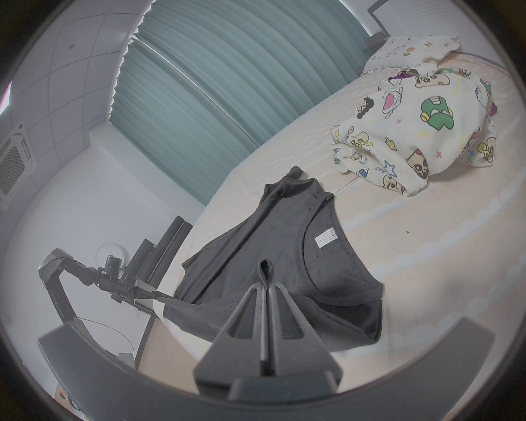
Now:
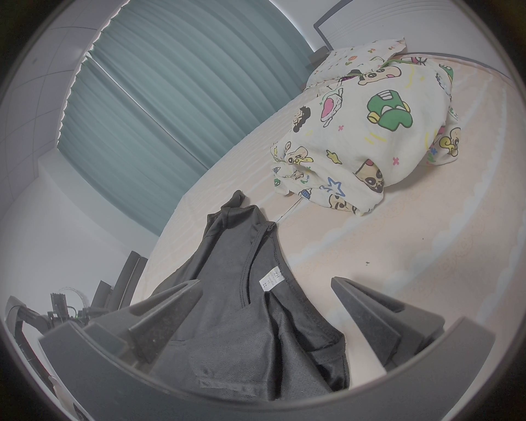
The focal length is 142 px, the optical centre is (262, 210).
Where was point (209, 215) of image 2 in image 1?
[266, 185]
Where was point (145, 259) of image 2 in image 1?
[189, 224]
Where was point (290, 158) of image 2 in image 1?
[353, 140]
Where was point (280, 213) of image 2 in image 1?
[338, 187]
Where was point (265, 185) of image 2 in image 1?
[323, 163]
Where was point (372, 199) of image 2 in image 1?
[418, 183]
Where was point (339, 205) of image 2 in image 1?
[390, 185]
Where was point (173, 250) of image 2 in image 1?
[224, 214]
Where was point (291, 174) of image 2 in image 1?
[350, 155]
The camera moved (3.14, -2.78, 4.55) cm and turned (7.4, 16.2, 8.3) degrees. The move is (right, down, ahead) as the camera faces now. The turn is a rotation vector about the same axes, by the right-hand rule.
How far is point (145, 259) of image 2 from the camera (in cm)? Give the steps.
In image 1: (189, 224)
Lens distortion: too large to triangulate
Depth by eye ≈ 177.0 cm
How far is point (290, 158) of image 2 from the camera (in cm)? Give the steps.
In image 1: (353, 140)
Lens distortion: too large to triangulate
Depth by eye ≈ 20.2 cm
